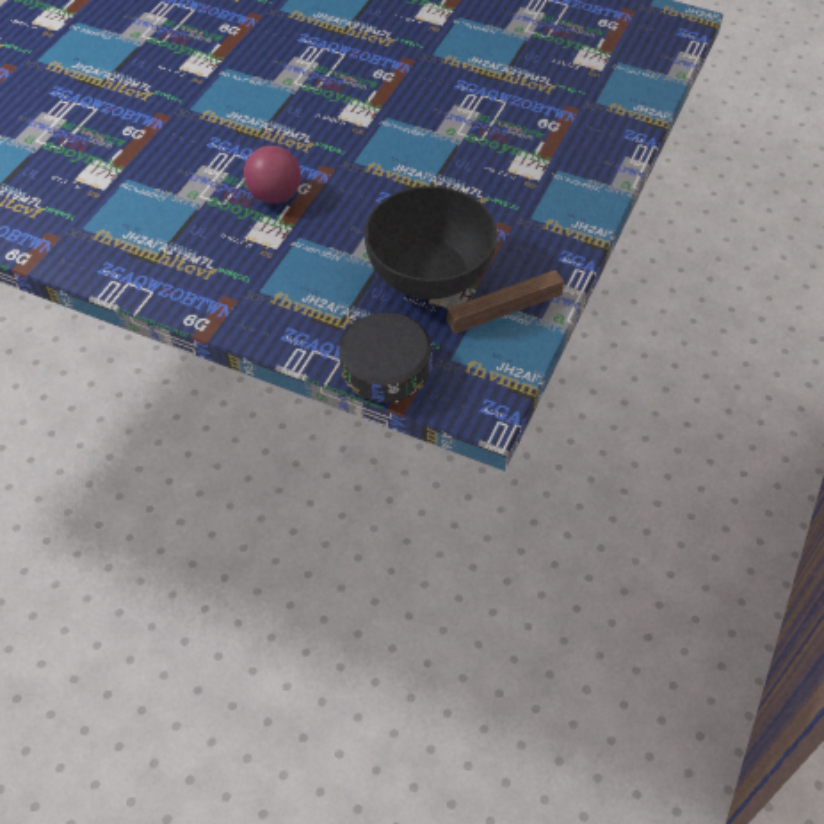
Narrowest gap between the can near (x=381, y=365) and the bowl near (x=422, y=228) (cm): 2.4
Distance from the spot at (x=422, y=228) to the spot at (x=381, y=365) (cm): 19.5
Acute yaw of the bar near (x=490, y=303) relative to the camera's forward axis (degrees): 67
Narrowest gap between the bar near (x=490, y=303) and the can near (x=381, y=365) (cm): 3.5
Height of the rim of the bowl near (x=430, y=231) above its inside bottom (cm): 5.2
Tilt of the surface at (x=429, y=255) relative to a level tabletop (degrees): 0
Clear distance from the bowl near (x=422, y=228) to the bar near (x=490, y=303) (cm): 1.0
